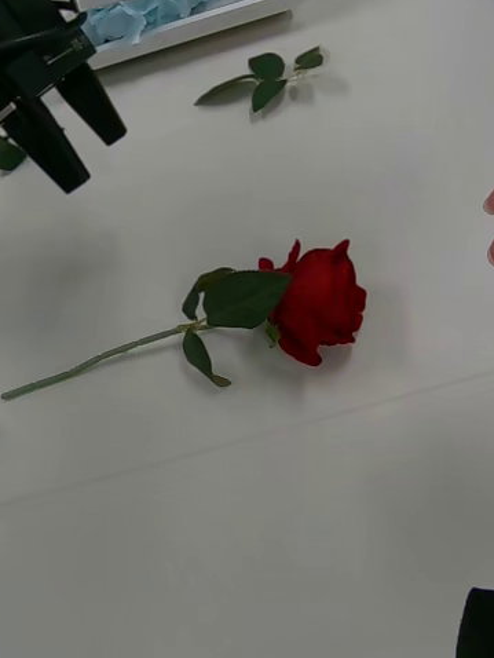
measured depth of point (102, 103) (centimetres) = 43.3
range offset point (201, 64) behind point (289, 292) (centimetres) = 27.0
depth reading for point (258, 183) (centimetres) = 52.6
